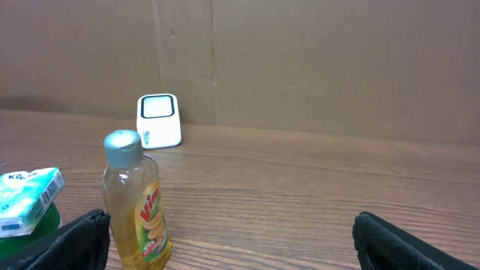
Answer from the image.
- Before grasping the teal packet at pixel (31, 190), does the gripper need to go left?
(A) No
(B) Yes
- B
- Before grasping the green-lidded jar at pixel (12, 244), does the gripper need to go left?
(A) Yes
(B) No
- A
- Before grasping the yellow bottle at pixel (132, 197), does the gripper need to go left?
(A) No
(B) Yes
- B
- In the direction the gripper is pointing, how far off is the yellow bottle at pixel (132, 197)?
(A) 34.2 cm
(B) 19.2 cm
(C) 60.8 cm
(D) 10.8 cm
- D
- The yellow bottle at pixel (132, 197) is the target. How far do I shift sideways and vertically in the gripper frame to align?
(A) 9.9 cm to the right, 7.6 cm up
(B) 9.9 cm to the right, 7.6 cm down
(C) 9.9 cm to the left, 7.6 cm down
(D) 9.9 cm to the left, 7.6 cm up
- C
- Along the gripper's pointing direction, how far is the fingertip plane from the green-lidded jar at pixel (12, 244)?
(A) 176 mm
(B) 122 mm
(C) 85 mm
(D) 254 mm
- C
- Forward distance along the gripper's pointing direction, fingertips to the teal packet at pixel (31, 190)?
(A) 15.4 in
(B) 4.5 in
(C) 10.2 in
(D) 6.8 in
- B
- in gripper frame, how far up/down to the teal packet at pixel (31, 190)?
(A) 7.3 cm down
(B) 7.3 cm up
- A
